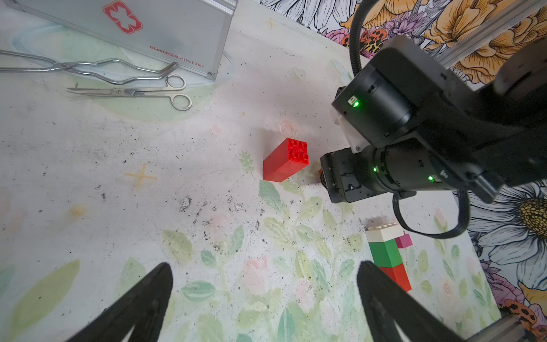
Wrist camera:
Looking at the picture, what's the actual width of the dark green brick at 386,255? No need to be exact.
4 centimetres
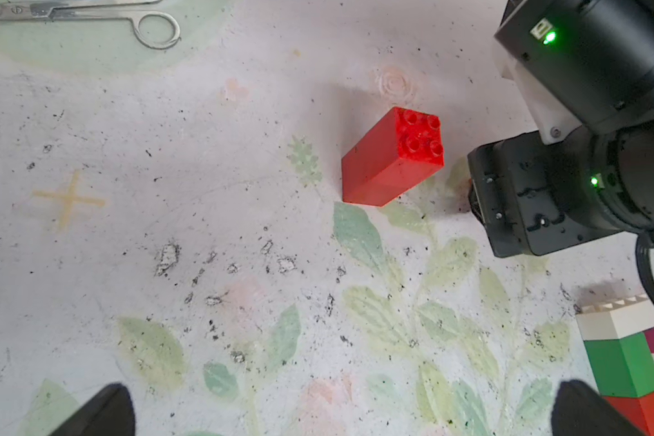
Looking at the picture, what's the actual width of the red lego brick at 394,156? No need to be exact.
4 centimetres
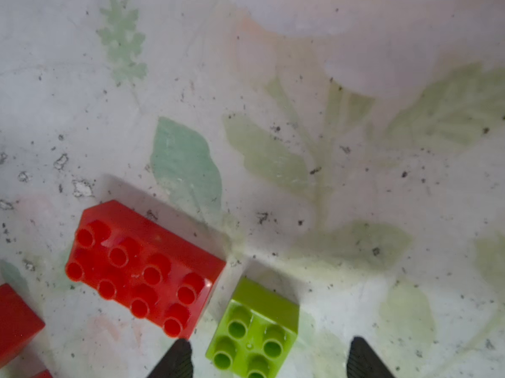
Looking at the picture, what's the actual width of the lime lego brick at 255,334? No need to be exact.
3 centimetres
